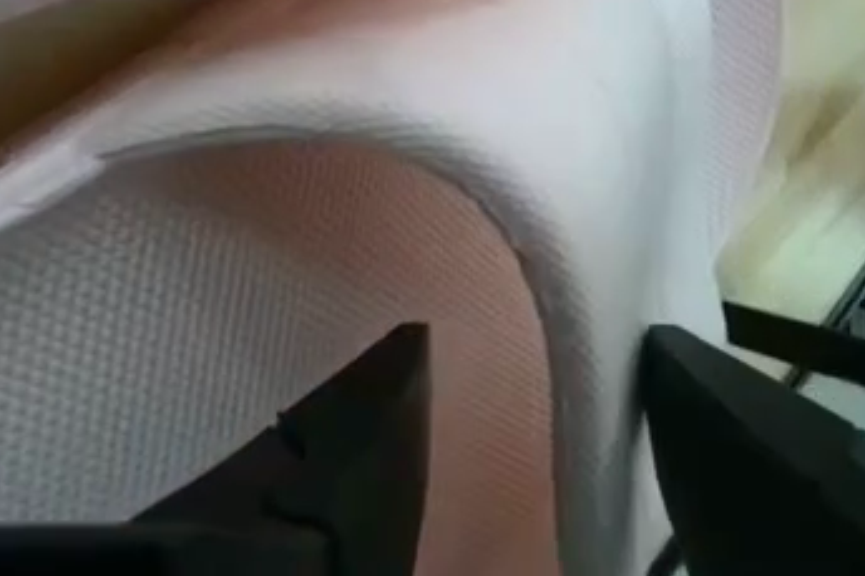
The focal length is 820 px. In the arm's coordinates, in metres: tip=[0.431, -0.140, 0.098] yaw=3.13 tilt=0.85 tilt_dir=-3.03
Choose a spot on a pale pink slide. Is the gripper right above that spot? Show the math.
Pale pink slide: at (438, 137)
Where the gripper would land: (254, 260)
Error right in the picture ≈ -0.020 m (measured in the arm's xy plane; from this camera angle, the point appears right of the landing spot)
Error up in the picture ≈ 0.032 m
Picture right, in the arm's axes = (cos(yaw), sin(yaw)) = (cos(3.13), sin(3.13)) = (-1.000, 0.012)
Picture up, in the arm's axes = (-sin(yaw), cos(yaw)) = (-0.012, -1.000)
Move = error right * picture right + error up * picture up = -0.020 * (-1.000, 0.012) + 0.032 * (-0.012, -1.000) = (0.020, -0.032) m
New position = tip + move = (0.431, -0.140) + (0.020, -0.032) = (0.451, -0.172) m
Length of the move = sqrt(0.020^2 + (-0.032)^2) = 0.038 m
Lined up (within 0.02 m)? 0.038 >= 0.02, so no
